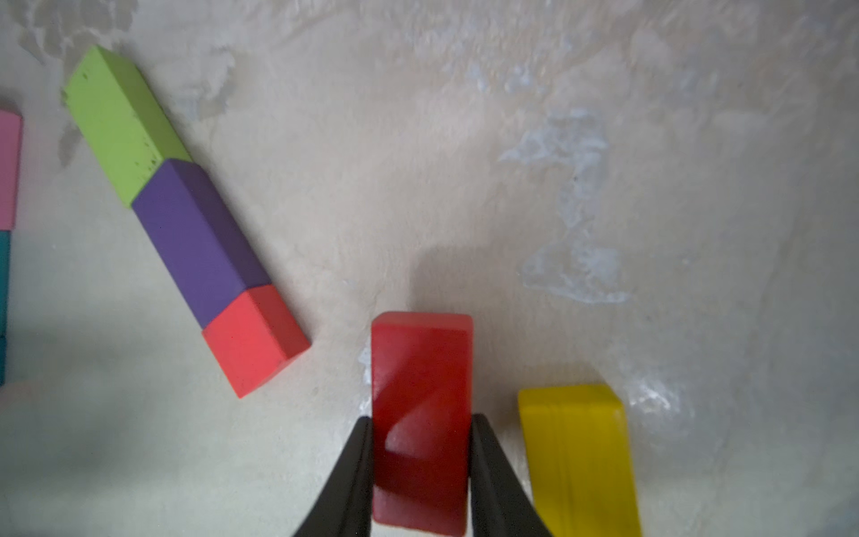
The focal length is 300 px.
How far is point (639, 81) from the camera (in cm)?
9.1
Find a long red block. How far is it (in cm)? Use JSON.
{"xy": [422, 343], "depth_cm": 8.7}
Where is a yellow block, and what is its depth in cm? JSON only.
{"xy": [574, 420], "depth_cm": 9.1}
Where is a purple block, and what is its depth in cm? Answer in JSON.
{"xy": [183, 213], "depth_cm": 12.1}
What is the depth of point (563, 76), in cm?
9.7
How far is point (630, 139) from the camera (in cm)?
9.3
